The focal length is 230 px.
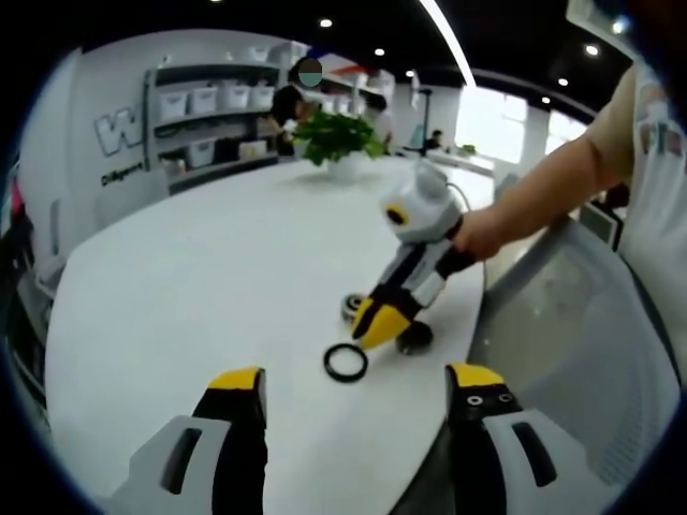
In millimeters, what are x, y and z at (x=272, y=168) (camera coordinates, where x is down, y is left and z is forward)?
(-530, 446, 1143)

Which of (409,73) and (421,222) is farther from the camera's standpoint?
(409,73)

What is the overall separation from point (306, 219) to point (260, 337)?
356mm

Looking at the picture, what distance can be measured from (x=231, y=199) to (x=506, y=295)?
0.813 meters

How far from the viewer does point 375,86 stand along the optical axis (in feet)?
10.292

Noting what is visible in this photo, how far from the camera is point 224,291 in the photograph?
309 millimetres

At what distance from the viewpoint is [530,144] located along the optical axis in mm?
3275

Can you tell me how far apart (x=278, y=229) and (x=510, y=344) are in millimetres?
496

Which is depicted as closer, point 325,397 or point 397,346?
point 325,397

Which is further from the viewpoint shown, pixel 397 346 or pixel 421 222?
pixel 397 346

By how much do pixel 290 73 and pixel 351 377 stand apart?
3004 mm

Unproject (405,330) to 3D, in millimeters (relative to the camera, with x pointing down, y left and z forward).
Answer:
(75, -60, 245)

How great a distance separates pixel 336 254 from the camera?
411mm

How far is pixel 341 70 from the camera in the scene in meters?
2.772

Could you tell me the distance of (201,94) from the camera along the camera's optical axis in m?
1.222

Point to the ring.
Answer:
(346, 364)

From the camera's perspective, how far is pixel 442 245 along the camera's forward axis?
215mm

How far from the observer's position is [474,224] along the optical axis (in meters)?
0.229
